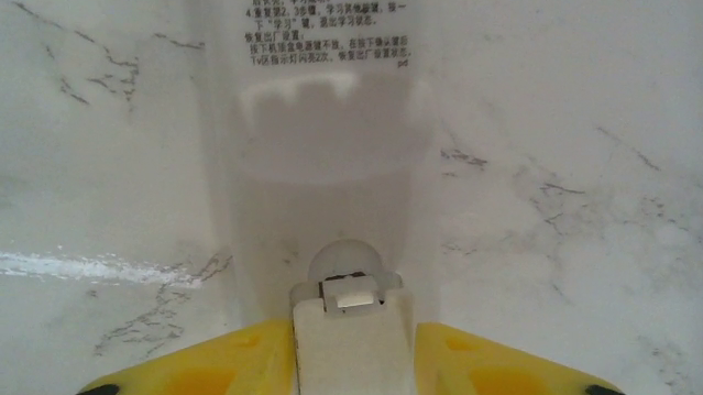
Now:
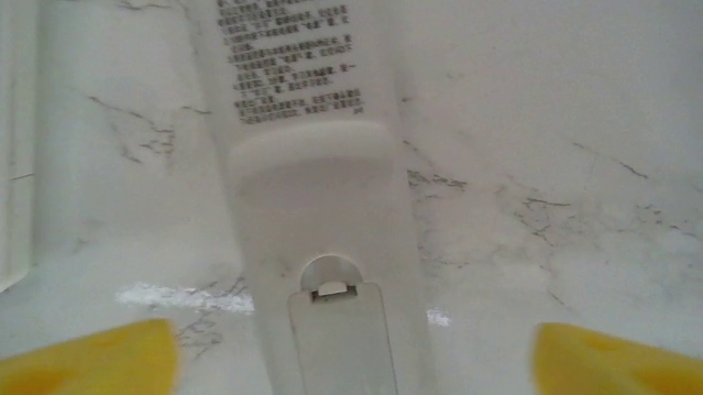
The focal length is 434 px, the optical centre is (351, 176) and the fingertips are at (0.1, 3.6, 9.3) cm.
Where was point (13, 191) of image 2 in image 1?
out of view
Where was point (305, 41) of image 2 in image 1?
out of view
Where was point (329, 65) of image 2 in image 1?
[374, 0]
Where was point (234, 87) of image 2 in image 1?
[248, 13]
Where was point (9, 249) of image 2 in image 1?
out of view
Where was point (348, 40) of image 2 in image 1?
out of view
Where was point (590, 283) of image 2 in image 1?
[589, 274]
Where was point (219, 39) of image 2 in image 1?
out of view
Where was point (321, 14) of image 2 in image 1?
out of view
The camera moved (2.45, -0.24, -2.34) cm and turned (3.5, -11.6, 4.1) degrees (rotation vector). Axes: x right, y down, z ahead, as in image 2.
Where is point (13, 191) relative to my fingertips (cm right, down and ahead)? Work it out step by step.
Same point in image 1: out of view, so can't triangulate
Depth by eye ≈ 12.1 cm
Right of the camera = (x - centre x) × depth / focal length = (13 - 351) × 12.1 / 434 = -9.4 cm
Down from the camera = (y - centre y) × depth / focal length = (191 - 176) × 12.1 / 434 = 0.4 cm
From the fingertips = (right, down, depth) - fingertips = (-9.4, 0.4, 12.1) - (0.1, 3.6, 9.3) = (-9.5, -3.2, 2.8) cm
Between the fingers? no
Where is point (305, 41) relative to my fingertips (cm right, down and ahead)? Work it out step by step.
Same point in image 1: out of view, so can't triangulate
Depth by eye ≈ 10.5 cm
Right of the camera = (x - centre x) × depth / focal length = (305 - 351) × 10.5 / 434 = -1.1 cm
Down from the camera = (y - centre y) × depth / focal length = (41 - 176) × 10.5 / 434 = -3.3 cm
From the fingertips = (right, down, depth) - fingertips = (-1.1, -3.3, 10.5) - (0.1, 3.6, 9.3) = (-1.2, -6.9, 1.2) cm
Between the fingers? no
